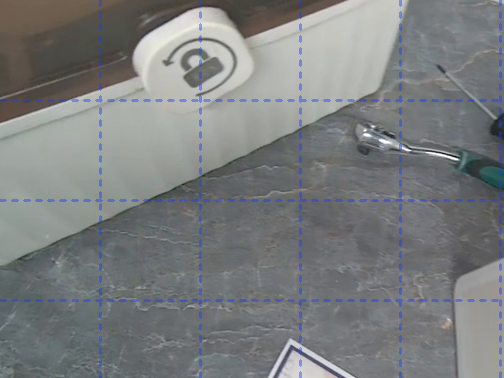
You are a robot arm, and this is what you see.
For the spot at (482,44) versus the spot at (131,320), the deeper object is the spot at (482,44).
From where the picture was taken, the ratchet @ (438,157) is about 324 millimetres away.
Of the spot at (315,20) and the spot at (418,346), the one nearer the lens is the spot at (315,20).
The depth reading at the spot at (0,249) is 307 millimetres.
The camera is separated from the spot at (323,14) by 239 millimetres.
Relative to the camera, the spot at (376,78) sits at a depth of 341 millimetres.
